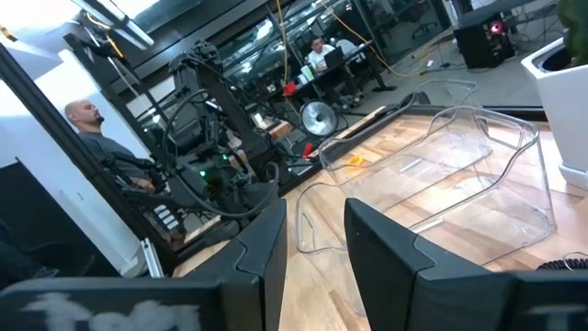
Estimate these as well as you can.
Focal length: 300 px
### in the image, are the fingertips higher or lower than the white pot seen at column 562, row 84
lower

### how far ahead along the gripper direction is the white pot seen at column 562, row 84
approximately 0.166 m

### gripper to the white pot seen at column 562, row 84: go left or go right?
right

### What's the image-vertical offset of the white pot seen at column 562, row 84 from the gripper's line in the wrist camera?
0.030 m up

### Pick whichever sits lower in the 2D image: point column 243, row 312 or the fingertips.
point column 243, row 312

